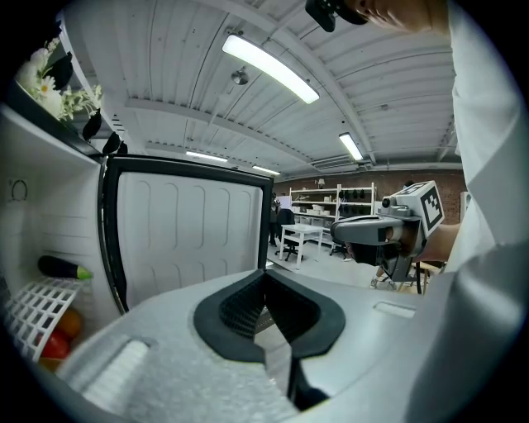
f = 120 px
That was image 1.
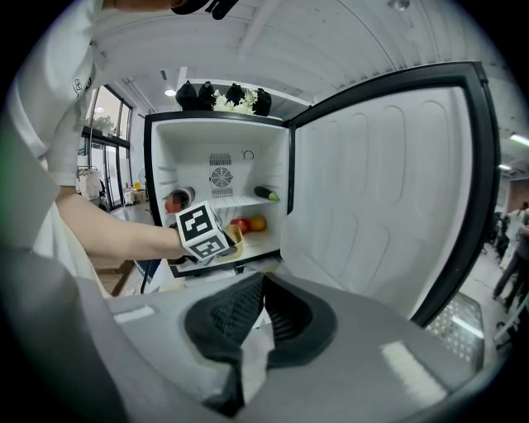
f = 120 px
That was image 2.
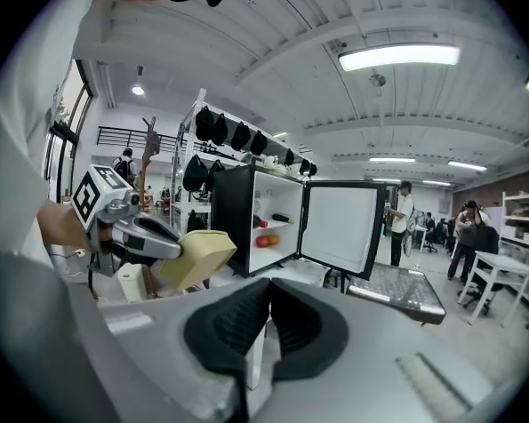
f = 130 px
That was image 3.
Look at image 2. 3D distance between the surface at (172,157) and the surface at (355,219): 1.8 feet
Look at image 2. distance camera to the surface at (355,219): 0.6 feet
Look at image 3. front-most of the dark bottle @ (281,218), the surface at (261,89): the dark bottle @ (281,218)
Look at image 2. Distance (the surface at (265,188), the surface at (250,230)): 0.7 feet
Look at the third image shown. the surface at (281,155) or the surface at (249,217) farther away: the surface at (281,155)
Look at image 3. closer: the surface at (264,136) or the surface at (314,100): the surface at (264,136)
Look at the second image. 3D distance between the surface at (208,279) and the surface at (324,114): 1.8 feet
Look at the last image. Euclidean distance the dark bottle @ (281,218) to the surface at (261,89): 7.4 feet
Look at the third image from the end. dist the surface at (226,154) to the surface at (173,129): 6.1 feet
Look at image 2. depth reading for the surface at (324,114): 0.7 feet
